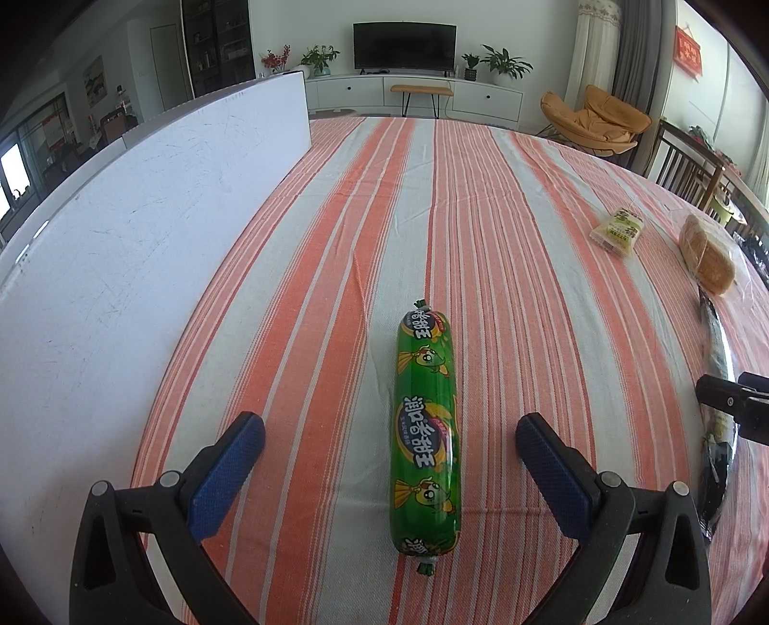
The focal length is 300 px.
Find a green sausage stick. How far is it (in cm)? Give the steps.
Pixel: (426, 432)
Edges: (391, 437), (459, 438)
Apparent size = √((459 − 391)² + (438 − 437)²) = 68 px
Actual size ≈ 2.2 cm
Depth = focal length × actual size ÷ apparent size = 300 × 2.2 ÷ 68 = 9.7 cm
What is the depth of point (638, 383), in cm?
11.8
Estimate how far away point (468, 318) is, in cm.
14.4
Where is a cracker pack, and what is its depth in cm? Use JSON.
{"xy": [617, 231], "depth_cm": 18.2}
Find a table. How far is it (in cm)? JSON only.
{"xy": [505, 192], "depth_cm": 22.7}
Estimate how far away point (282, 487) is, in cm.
9.6
